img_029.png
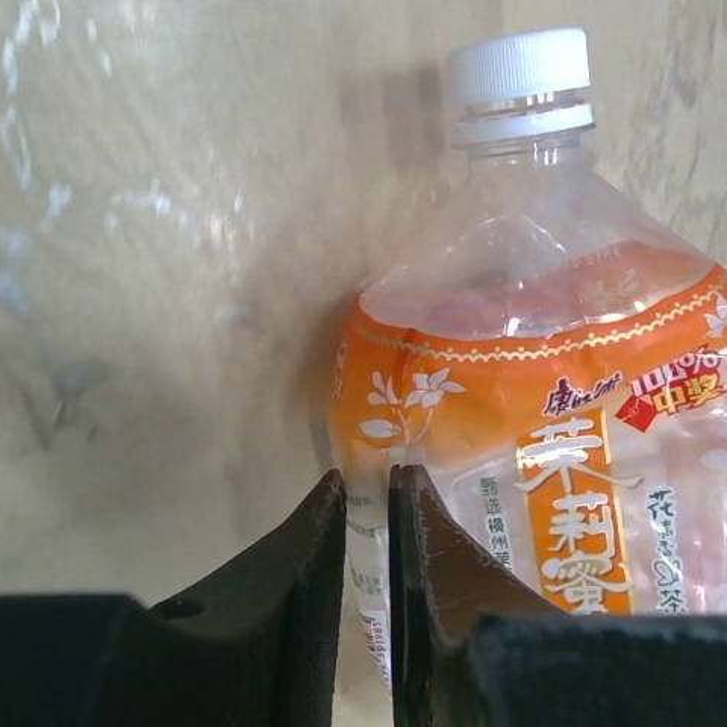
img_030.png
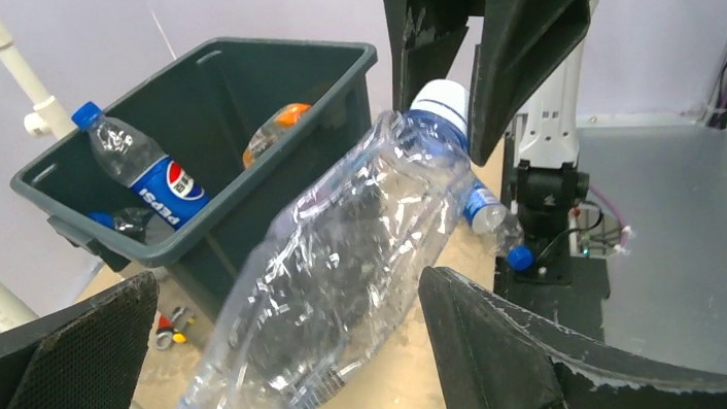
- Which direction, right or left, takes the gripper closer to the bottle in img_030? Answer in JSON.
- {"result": "left"}
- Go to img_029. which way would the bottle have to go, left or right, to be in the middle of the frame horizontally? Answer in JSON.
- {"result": "left"}
